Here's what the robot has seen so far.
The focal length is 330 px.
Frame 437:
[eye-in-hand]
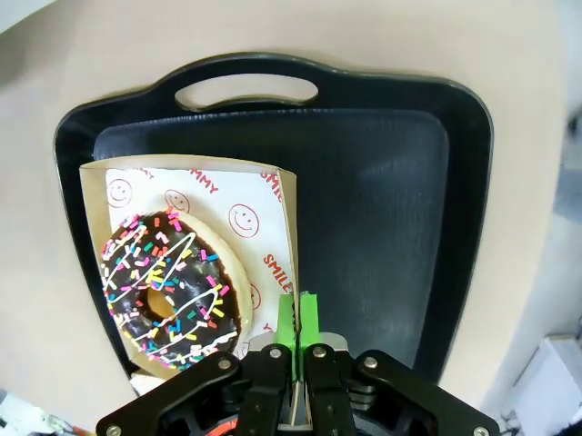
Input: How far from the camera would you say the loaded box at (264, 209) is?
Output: About 151 millimetres.
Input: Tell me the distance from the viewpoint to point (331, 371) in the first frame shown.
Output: About 92 millimetres.
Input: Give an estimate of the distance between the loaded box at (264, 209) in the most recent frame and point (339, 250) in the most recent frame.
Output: About 90 millimetres.
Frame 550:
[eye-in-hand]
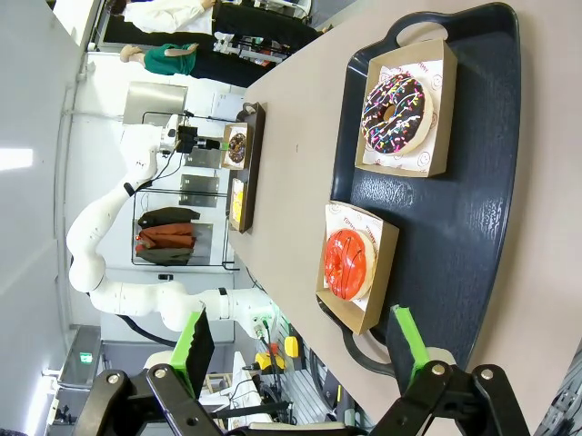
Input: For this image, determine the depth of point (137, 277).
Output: About 4102 millimetres.
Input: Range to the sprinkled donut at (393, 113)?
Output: About 333 millimetres.
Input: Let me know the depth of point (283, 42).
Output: About 2338 millimetres.
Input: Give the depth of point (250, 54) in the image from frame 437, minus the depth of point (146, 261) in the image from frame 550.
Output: -3946 millimetres.
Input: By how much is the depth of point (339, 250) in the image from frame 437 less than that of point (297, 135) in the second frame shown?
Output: 456 millimetres.
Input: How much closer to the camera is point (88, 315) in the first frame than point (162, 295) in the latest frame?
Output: 753 millimetres.
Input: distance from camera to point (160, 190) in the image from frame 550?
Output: About 4070 millimetres.
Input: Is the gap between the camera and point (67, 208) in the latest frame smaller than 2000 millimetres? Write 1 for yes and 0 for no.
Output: 0
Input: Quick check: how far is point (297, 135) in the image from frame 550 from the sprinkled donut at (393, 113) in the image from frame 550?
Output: About 367 millimetres.
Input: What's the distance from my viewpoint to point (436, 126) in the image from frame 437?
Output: About 185 millimetres.
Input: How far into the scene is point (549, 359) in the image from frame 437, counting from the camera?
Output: About 1182 millimetres.
